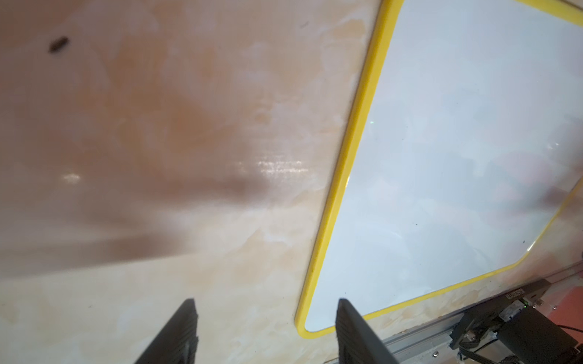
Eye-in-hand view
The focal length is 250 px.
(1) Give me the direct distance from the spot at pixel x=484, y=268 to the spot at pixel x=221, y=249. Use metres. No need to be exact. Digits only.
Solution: 0.28
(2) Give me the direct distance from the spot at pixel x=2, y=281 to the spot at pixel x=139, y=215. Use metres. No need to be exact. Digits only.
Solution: 0.05
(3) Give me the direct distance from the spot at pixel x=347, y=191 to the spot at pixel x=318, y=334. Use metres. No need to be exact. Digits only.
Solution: 0.12
